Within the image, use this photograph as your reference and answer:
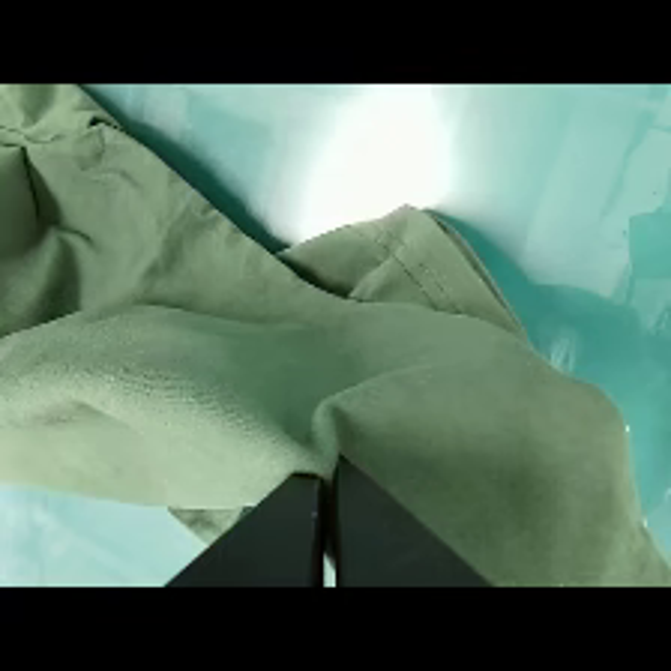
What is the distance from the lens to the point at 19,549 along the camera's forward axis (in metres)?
0.484

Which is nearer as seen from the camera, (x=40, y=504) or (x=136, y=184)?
(x=136, y=184)

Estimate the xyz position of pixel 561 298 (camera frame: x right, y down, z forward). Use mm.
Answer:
(118, -33, 301)

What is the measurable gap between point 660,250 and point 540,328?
55mm

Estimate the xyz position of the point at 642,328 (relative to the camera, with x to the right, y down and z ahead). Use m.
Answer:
(0.148, -0.019, 0.290)

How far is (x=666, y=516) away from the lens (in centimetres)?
30.0

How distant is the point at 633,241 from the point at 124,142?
9.29 inches

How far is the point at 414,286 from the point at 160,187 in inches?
5.28

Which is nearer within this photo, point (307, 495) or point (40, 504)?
point (307, 495)

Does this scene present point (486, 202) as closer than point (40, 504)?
Yes

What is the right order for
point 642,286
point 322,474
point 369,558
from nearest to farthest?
point 369,558, point 322,474, point 642,286

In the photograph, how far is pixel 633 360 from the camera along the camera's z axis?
0.293 metres

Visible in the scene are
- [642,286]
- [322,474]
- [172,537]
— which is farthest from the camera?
[172,537]

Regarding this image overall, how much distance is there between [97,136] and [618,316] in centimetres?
25.6

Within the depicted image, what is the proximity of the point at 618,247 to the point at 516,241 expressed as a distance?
41mm

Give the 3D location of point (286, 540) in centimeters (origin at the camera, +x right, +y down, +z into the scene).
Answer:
(-0.1, 2.9, 11.9)

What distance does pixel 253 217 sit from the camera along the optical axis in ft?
1.143

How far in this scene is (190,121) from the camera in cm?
34.9

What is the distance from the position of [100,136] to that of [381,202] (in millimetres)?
142

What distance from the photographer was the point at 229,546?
0.117m

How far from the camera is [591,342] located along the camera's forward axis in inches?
11.77

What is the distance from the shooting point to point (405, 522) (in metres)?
0.125

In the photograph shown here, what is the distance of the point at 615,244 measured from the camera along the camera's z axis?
0.288 m
